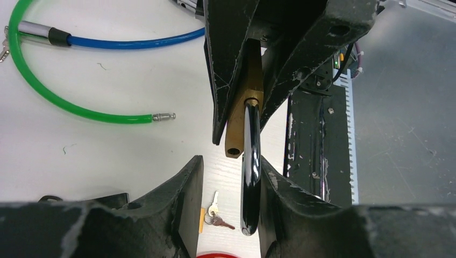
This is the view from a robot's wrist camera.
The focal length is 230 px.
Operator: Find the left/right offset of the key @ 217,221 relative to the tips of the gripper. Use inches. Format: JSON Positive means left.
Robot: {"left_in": 0.7}
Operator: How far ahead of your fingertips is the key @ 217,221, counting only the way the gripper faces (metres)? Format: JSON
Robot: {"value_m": 0.023}
